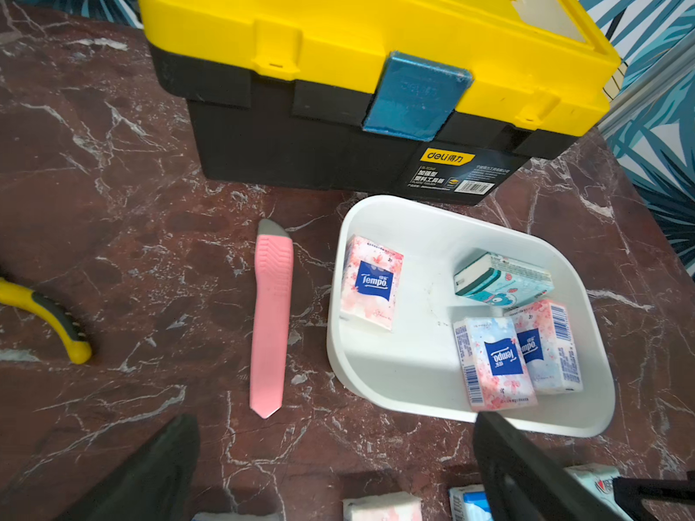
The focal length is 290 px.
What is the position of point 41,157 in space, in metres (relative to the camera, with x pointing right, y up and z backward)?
(-0.273, 0.086, -0.248)

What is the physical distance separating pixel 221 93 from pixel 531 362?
33.2 centimetres

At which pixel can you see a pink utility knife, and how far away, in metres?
(272,316), 0.242 metres

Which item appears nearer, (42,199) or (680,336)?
(42,199)

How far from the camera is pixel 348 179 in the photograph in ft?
1.01

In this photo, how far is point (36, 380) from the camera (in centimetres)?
18.8

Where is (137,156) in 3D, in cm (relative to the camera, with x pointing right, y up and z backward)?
(-20.6, 9.5, -27.7)

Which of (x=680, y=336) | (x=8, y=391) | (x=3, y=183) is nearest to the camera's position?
(x=8, y=391)

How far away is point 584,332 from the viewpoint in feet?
0.90

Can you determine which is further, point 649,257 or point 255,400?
point 649,257

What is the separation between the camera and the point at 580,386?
255 mm

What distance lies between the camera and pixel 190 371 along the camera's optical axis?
218mm

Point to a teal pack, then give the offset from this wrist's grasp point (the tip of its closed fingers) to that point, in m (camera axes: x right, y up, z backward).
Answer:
(501, 281), offset (0.150, 0.031, -0.189)

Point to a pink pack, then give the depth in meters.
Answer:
(372, 281), 0.260 meters

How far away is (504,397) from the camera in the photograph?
25.5 cm

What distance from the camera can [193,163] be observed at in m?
0.29

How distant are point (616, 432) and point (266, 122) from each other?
44.5 centimetres

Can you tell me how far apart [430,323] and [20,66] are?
47.8 centimetres

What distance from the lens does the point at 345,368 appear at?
0.621 ft

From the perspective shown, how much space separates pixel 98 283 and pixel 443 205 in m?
0.36
